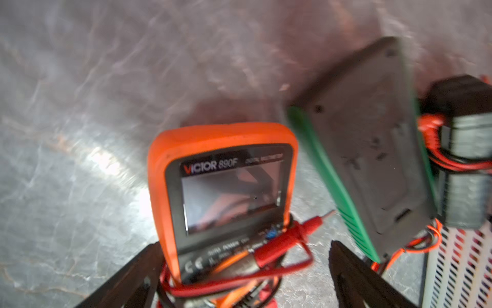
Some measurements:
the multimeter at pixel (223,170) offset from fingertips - Left by 0.011m; up by 0.041m; forward by 0.012m
